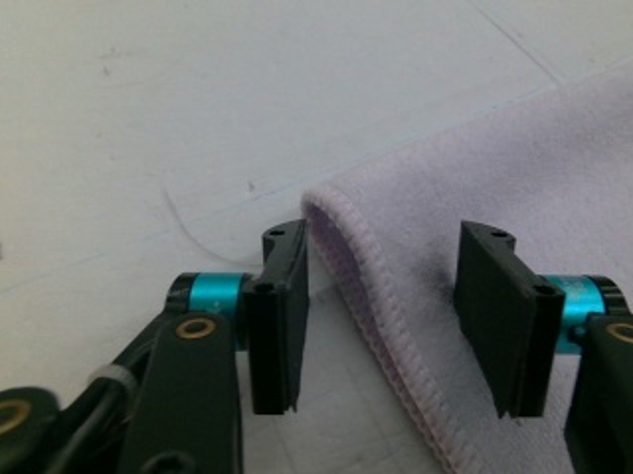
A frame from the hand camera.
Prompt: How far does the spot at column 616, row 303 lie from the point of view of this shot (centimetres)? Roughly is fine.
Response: 7 cm

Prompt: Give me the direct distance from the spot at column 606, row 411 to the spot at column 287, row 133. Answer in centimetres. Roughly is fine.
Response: 11 cm

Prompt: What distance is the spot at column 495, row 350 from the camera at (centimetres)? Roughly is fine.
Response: 8 cm

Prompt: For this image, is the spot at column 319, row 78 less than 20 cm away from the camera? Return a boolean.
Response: True

